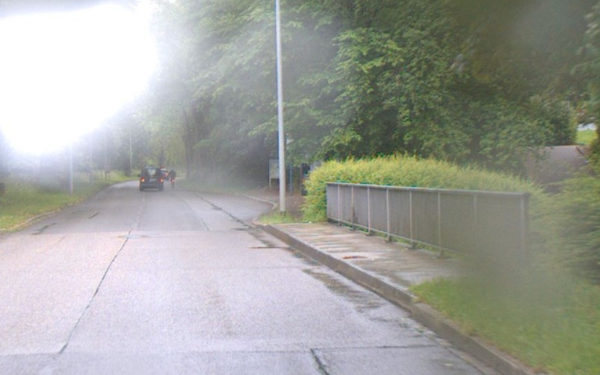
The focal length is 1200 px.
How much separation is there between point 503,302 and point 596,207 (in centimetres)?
195

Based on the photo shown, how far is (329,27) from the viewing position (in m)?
38.8

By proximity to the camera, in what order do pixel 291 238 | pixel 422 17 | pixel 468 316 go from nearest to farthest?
pixel 468 316
pixel 291 238
pixel 422 17

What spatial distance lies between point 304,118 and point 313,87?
1.15m

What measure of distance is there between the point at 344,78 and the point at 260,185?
132ft

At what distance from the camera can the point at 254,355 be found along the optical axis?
9.90 metres

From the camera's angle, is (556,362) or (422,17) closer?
(556,362)

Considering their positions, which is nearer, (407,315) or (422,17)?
(407,315)

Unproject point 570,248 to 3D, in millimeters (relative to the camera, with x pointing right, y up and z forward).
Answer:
(2928, -630, 13142)

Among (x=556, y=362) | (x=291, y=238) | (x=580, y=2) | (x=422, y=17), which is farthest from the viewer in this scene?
(x=422, y=17)

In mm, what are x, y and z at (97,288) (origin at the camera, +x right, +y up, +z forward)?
(-2688, -1269, 15903)

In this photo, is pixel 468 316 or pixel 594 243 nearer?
pixel 468 316

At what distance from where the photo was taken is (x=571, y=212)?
13.0 meters

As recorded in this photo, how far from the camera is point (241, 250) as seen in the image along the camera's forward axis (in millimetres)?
23564

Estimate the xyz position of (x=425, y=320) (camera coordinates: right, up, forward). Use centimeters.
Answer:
(128, -130, 1243)

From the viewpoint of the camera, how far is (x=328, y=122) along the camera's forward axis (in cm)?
3735

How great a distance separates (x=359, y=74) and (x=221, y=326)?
2482 centimetres

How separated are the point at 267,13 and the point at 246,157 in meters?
40.5

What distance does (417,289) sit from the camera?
44.4 feet

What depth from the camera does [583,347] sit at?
8.75 metres

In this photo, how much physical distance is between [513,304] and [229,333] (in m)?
2.65

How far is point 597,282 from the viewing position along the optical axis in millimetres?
11389

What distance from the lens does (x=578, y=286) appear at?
37.9ft
